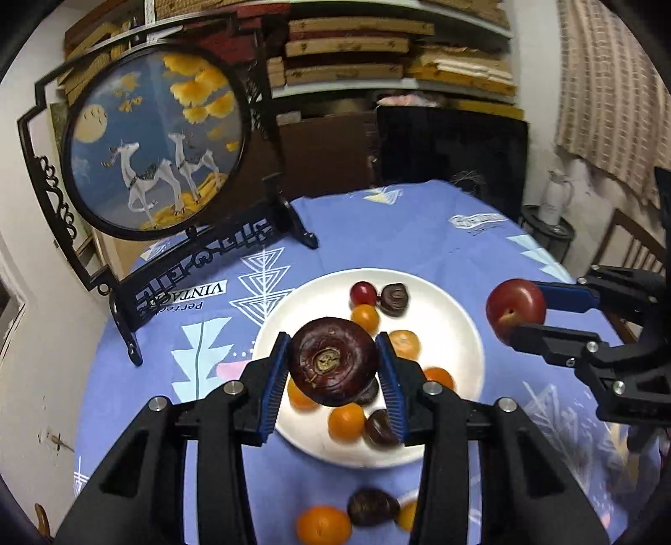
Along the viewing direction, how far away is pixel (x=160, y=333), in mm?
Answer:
340
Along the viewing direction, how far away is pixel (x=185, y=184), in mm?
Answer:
327
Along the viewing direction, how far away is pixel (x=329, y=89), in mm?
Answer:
907
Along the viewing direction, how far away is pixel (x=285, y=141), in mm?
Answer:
994
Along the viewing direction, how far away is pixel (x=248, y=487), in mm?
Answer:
181
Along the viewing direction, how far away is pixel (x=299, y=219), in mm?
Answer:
463
